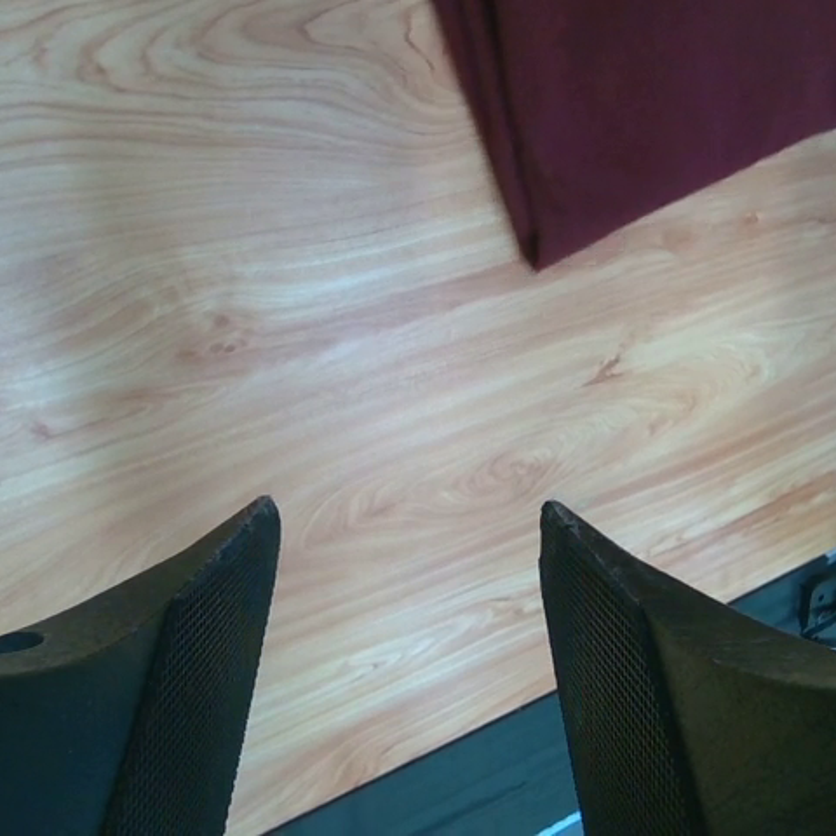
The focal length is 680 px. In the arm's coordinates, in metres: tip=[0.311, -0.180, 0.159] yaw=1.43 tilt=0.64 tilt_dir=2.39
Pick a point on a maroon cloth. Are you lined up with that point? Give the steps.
Maroon cloth: at (615, 105)
Going straight down, the gripper lands at: (267, 358)
Gap right in the image ≈ 0.154 m
Gap up in the image ≈ 0.100 m
Image right, in the arm's axes = (cos(yaw), sin(yaw)) = (cos(1.43), sin(1.43)) = (0.140, 0.990)
Image up, in the arm's axes = (-sin(yaw), cos(yaw)) = (-0.990, 0.140)
Move = gap right * image right + gap up * image up = 0.154 * (0.140, 0.990) + 0.100 * (-0.990, 0.140) = (-0.077, 0.166) m
Goal = tip + move = (0.311, -0.180) + (-0.077, 0.166) = (0.234, -0.014) m
Length of the move = sqrt((-0.077)^2 + 0.166^2) = 0.183 m
Lined up (within 0.02 m)? 0.183 >= 0.02, so no
